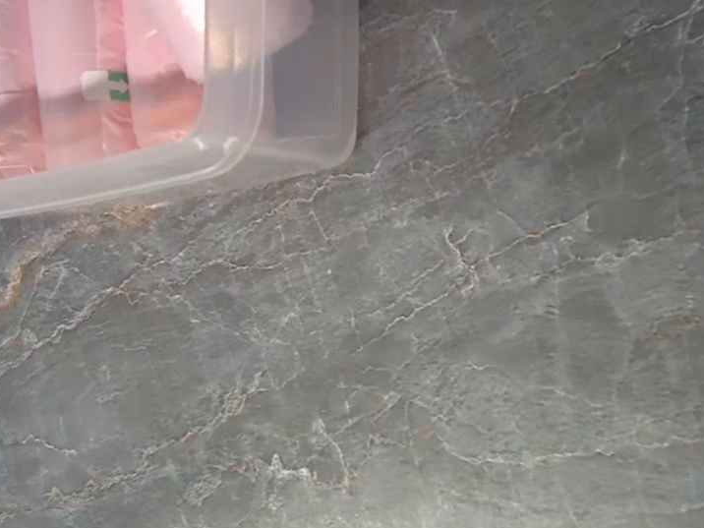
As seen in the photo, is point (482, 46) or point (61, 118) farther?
point (61, 118)

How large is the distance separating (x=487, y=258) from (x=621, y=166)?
0.05 meters

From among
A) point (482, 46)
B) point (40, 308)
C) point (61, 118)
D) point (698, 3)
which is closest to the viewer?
point (698, 3)

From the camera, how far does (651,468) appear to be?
8.05 inches

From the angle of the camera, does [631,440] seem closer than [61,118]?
Yes

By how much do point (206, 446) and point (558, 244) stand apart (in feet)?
0.54

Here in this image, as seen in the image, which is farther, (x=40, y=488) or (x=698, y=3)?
(x=40, y=488)

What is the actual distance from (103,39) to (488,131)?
13.8 centimetres

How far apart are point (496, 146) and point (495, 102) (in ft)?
0.05

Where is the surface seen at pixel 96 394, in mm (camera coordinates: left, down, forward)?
(114, 56, 310)

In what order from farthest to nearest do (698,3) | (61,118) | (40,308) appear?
(40,308), (61,118), (698,3)

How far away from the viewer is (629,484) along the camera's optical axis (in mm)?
207

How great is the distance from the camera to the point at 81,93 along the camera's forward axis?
248 millimetres

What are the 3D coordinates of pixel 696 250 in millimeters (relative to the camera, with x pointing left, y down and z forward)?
(-109, -4, 200)

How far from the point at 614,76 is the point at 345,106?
9.2 cm

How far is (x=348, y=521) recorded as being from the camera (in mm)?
253

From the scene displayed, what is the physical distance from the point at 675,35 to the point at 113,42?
189 mm

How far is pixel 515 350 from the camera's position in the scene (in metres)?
0.22

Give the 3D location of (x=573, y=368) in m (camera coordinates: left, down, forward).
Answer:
(-0.076, 0.033, 0.215)

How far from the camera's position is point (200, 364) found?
0.28 metres

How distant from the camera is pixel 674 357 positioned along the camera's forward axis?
202 millimetres

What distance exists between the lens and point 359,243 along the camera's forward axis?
0.25 m

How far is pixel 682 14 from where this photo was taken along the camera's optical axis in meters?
0.20
